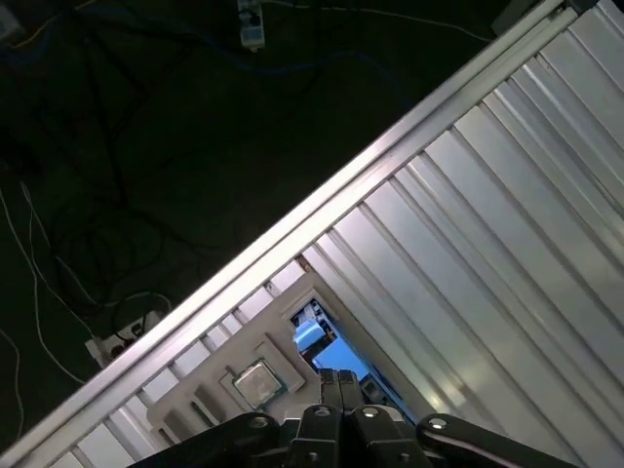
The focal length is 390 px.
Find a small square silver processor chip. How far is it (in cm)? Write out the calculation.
Location: (256, 384)
Opposite edges: (245, 369), (269, 399)
Size in pixels = √((269 - 245)² + (399 - 369)²) = 38 px
Physical size ≈ 3.5 cm
Distance from the camera = focal length · physical size / size in pixels = 390 · 3.5 / 38 = 35.9 cm
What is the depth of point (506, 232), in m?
0.38
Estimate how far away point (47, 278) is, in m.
1.20
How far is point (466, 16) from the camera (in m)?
1.27
